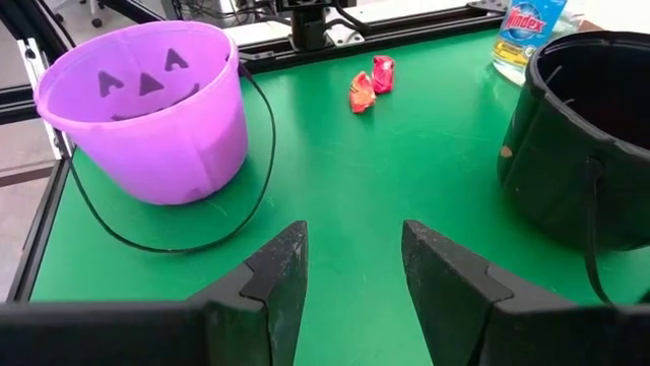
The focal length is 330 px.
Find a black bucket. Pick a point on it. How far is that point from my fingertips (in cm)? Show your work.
Where the fingertips would meet: pixel (356, 237), depth: about 10.9 cm
Black bucket: pixel (574, 157), depth: about 23.4 cm
Forward = object depth - fingertip depth = 23.4 - 10.9 = 12.5 cm
Right of the fingertips: about 16.9 cm
Down from the fingertips: about -3.6 cm
Straight-line distance = sqrt(forward^2 + right^2 + down^2) = sqrt(12.5^2 + 16.9^2 + (-3.6)^2) = 21.3 cm
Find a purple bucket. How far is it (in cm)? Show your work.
Location: (138, 92)
Edges: (131, 28), (150, 202)
Apparent size = sqrt((150 - 131)^2 + (202 - 28)^2) = 175 px
Physical size: about 19.0 cm
Distance from the camera = focal length * physical size / apparent size = 330 * 19.0 / 175 = 35.8 cm
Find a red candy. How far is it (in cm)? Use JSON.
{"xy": [384, 62], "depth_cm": 49.5}
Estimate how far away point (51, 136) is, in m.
0.409
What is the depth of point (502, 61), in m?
0.485
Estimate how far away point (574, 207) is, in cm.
25.9
